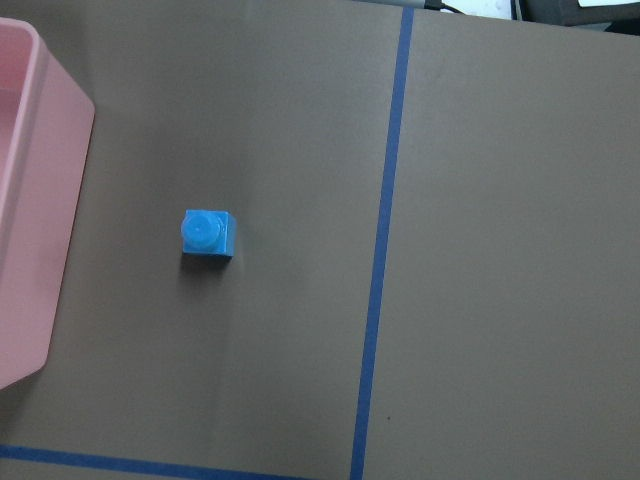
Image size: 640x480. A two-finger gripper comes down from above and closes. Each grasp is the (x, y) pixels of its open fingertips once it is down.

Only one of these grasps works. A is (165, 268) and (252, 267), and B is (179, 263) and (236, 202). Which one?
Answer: B

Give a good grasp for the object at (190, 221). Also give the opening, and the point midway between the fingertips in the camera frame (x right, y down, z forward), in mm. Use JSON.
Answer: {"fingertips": [[174, 232], [243, 235]], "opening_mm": 52, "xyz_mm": [-85, -4, 352]}

